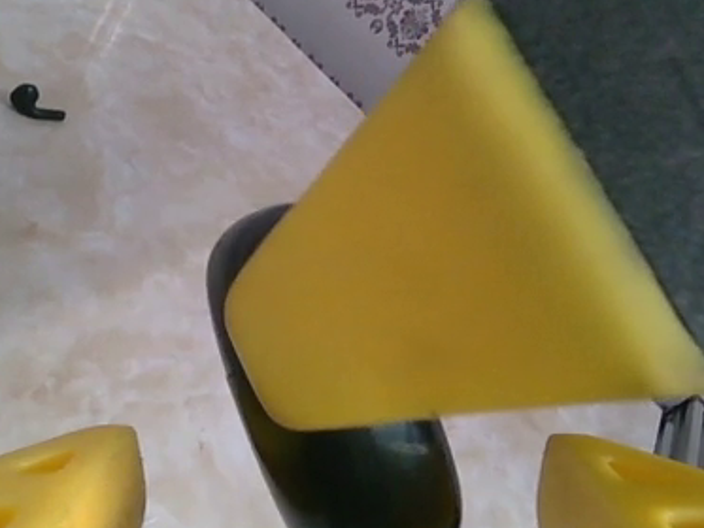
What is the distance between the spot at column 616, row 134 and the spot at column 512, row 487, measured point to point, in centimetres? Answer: 43.2 centimetres
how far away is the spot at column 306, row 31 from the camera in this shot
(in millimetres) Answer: 767 millimetres
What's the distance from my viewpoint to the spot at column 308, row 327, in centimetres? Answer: 7.0 centimetres
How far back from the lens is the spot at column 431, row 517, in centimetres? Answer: 8.1 centimetres
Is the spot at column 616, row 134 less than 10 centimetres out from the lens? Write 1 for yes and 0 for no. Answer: 1
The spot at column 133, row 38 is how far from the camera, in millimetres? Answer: 532 millimetres
